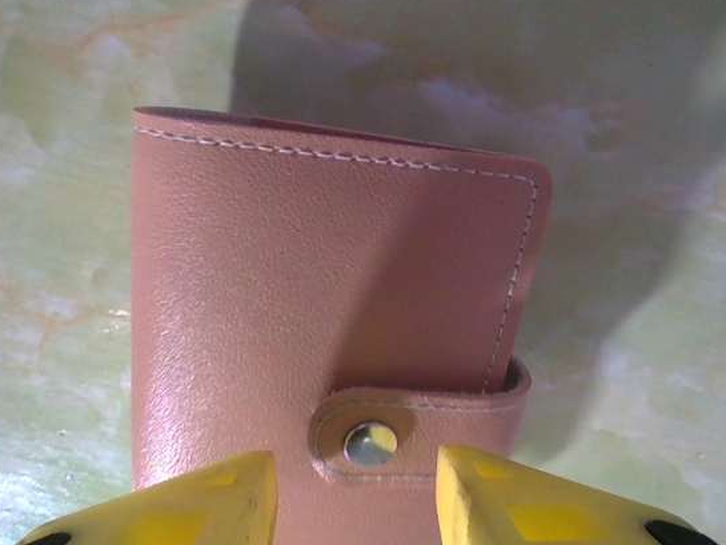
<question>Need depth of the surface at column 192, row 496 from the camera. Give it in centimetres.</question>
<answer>7.3 cm</answer>
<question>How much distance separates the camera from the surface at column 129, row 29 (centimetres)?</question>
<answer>9.6 cm</answer>
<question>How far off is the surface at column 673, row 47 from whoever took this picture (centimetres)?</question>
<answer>9.8 cm</answer>
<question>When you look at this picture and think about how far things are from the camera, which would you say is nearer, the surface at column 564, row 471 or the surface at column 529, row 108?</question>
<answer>the surface at column 529, row 108</answer>
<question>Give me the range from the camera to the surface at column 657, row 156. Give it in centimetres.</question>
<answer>10.5 cm</answer>
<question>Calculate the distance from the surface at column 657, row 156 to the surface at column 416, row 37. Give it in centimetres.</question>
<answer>5.4 cm</answer>
